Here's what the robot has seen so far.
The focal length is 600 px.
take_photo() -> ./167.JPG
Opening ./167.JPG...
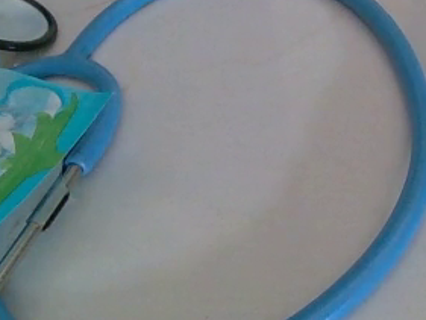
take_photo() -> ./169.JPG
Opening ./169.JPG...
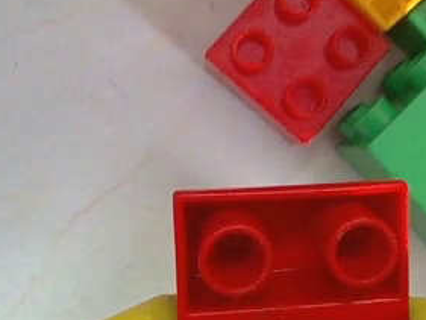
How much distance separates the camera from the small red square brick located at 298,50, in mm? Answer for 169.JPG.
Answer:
133
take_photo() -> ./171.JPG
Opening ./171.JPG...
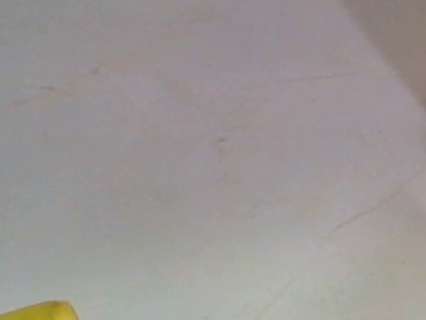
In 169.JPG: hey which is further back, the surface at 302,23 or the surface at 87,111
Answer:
surface at 87,111
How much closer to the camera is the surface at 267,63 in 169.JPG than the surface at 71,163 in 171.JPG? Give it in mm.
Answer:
46
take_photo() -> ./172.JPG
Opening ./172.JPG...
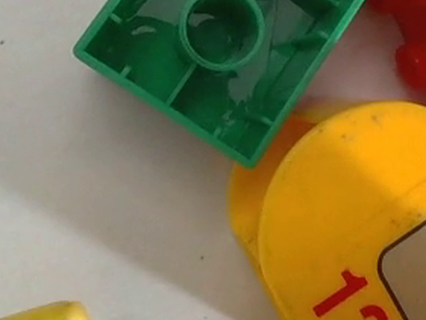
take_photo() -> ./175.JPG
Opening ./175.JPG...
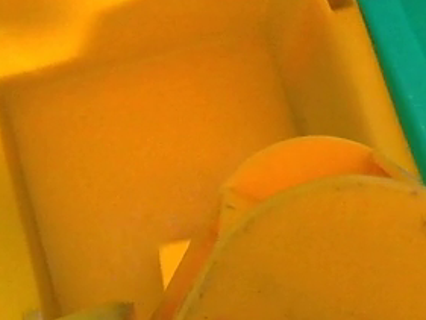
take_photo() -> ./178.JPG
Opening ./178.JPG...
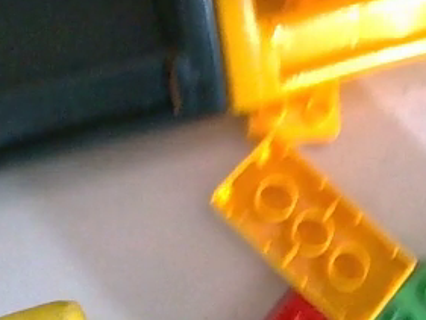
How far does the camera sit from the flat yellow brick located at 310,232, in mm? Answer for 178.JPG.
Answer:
193
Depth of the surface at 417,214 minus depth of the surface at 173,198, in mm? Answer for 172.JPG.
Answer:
-31
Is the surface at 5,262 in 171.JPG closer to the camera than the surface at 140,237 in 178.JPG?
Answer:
Yes
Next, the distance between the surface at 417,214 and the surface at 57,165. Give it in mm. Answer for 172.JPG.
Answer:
64
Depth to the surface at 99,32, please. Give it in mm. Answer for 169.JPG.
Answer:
153
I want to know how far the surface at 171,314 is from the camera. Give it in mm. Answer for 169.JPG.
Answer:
89
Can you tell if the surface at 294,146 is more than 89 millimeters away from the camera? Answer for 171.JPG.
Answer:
Yes
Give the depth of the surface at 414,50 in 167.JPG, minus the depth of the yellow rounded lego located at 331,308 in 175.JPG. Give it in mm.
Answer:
155
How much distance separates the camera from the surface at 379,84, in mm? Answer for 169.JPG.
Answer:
153
